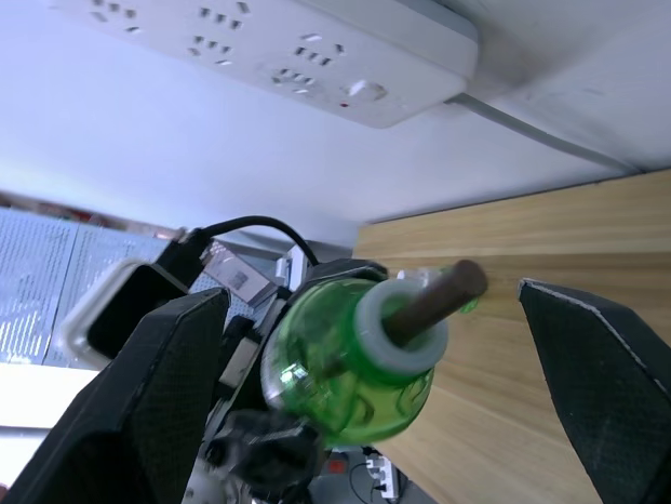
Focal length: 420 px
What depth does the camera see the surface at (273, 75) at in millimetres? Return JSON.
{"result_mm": 215}
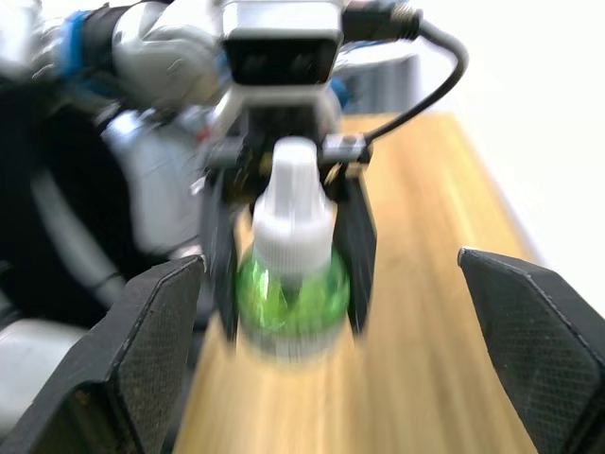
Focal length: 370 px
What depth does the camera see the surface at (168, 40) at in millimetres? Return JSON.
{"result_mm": 212}
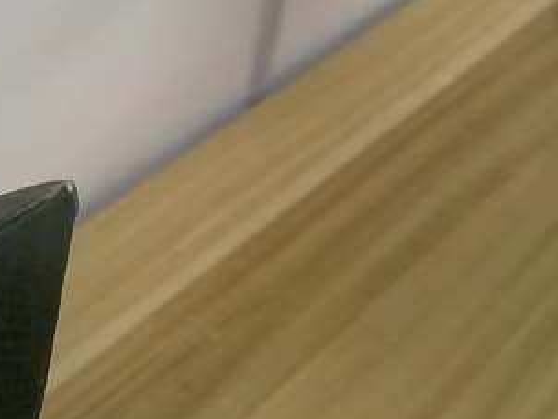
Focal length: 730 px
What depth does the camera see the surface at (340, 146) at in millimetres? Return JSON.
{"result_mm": 345}
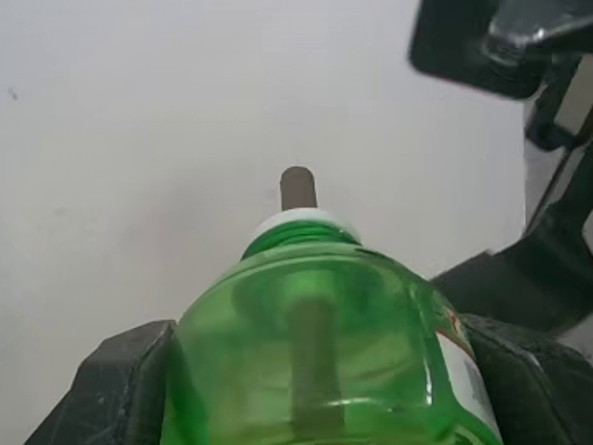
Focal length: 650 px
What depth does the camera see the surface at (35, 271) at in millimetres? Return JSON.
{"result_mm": 214}
